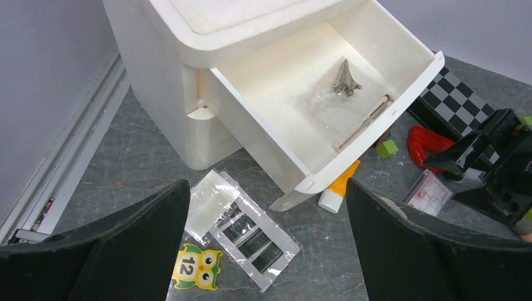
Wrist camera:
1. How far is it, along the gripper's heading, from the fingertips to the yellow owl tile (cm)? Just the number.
2.3
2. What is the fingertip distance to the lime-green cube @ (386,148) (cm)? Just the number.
41.1
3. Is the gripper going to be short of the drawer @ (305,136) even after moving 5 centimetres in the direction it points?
Yep.
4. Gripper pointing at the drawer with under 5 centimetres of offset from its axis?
Nope.
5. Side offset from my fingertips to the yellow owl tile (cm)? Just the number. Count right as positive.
-9.2
